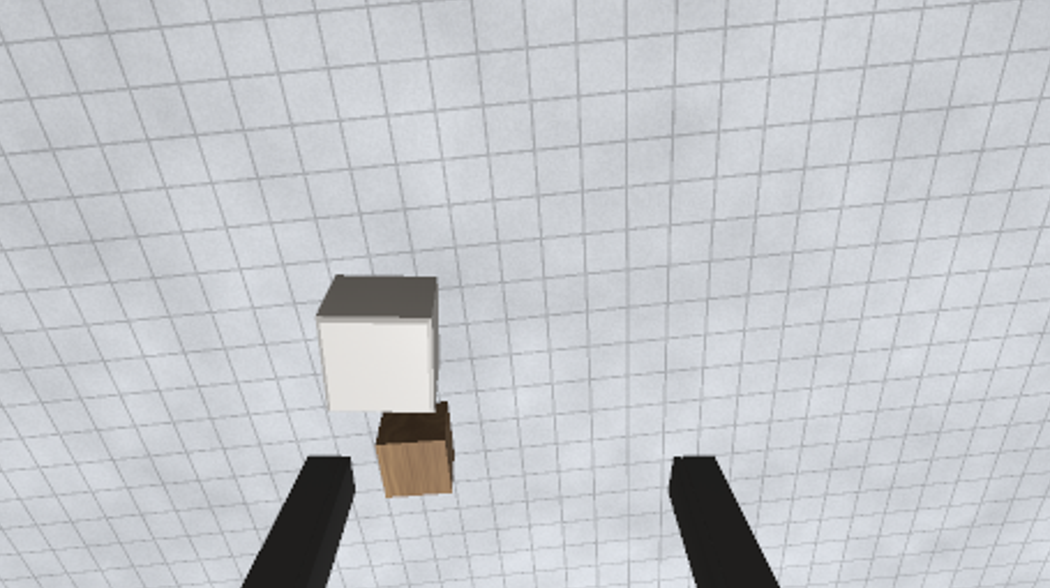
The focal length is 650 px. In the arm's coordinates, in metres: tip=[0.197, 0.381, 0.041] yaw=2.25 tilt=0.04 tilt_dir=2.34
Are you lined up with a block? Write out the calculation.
Block: pixel (379, 344)
Going straight down, the gripper lands at: (503, 341)
Offset right in the image ≈ -0.031 m
Offset up in the image ≈ 0.015 m
Image right, in the arm's axes = (cos(yaw), sin(yaw)) = (cos(2.25), sin(2.25)) = (-0.628, 0.778)
Image up, in the arm's axes = (-sin(yaw), cos(yaw)) = (-0.778, -0.628)
Move = offset right × image right + offset up × image up = -0.031 × (-0.628, 0.778) + 0.015 × (-0.778, -0.628) = (0.008, -0.034) m
New position = tip + move = (0.197, 0.381) + (0.008, -0.034) = (0.205, 0.347) m
Distance to move = √(0.008² + (-0.034)²) = 0.035 m
Lined up (within 0.02 m)? 0.035 ≥ 0.02, so no
